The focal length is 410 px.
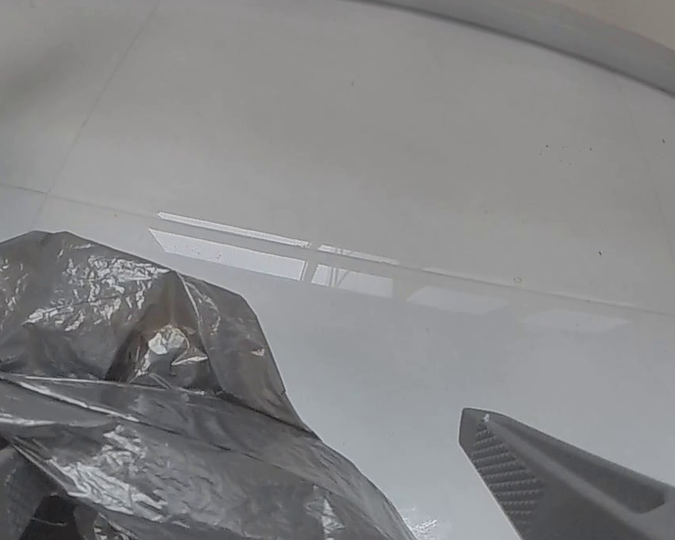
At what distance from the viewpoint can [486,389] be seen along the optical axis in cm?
39.6

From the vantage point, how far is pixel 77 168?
1.317 feet

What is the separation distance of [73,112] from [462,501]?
61.0 centimetres

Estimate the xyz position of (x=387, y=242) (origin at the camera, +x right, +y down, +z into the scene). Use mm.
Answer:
(53, -28, 435)

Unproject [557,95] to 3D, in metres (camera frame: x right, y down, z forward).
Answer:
(0.351, -0.257, 0.580)

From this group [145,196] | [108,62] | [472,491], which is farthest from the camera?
[108,62]

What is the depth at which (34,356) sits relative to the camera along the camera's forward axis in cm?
8.1

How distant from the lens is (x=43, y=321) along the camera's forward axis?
3.29 inches

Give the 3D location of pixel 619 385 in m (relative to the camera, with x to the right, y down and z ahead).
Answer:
(0.316, 0.133, 0.422)

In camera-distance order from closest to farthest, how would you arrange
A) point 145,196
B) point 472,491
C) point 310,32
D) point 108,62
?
1. point 472,491
2. point 145,196
3. point 108,62
4. point 310,32

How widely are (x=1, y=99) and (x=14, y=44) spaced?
0.127 metres

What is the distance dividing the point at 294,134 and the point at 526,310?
1.071 ft

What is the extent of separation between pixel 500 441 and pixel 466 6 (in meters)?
0.689

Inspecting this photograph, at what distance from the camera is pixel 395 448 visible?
362mm

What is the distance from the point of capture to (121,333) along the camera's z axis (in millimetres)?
87

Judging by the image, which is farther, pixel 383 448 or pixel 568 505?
pixel 383 448

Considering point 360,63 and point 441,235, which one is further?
point 360,63

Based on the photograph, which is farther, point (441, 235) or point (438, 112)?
point (438, 112)

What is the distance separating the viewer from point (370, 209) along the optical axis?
447mm

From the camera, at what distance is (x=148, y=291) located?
9.5 cm

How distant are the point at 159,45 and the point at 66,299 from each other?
54.9 centimetres

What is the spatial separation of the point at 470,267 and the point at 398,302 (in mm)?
94

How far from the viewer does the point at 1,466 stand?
0.183 feet
